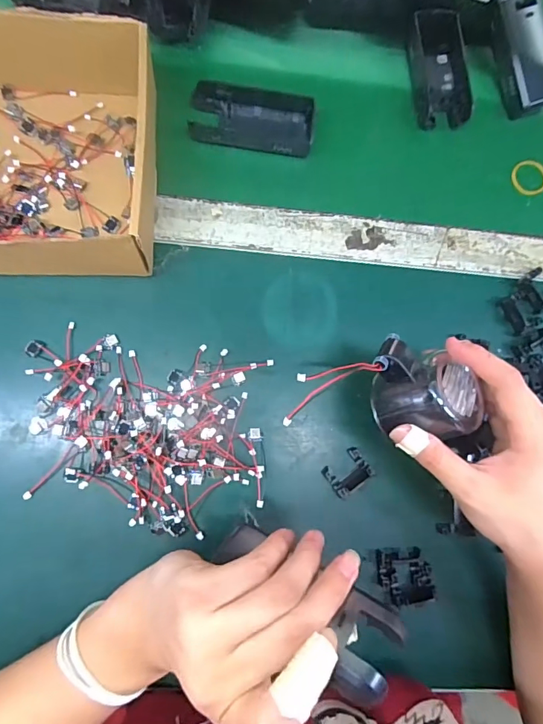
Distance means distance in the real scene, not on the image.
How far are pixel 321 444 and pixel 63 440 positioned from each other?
0.207 m

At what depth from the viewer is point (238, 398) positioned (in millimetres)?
364

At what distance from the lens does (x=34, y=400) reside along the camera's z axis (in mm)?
350

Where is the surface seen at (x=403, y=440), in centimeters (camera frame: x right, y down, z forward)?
(8.5, 5.1, 28.4)

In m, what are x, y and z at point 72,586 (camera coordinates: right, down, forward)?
(-0.151, 0.170, 0.334)

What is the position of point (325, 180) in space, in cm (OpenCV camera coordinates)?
(5.2, -17.5, 42.6)

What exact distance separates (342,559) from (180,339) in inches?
8.34

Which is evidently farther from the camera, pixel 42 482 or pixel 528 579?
pixel 42 482

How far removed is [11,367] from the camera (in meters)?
0.350

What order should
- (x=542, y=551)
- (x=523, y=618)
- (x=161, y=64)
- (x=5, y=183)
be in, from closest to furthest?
(x=542, y=551)
(x=523, y=618)
(x=5, y=183)
(x=161, y=64)

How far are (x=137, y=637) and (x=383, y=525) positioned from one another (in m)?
0.205

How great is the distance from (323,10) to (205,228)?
0.801ft

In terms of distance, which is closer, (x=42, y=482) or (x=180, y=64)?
(x=42, y=482)

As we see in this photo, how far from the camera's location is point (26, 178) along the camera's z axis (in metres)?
0.362

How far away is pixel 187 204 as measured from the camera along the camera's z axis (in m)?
0.381

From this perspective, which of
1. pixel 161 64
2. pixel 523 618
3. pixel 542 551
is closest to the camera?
pixel 542 551

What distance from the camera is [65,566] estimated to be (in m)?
0.337

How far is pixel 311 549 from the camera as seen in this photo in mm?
247

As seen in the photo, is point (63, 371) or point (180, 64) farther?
point (180, 64)

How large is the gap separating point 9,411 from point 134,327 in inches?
4.58

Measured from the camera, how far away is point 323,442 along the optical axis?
0.371m

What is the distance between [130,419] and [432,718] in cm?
28.8

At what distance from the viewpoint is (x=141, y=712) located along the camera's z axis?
29.8 centimetres
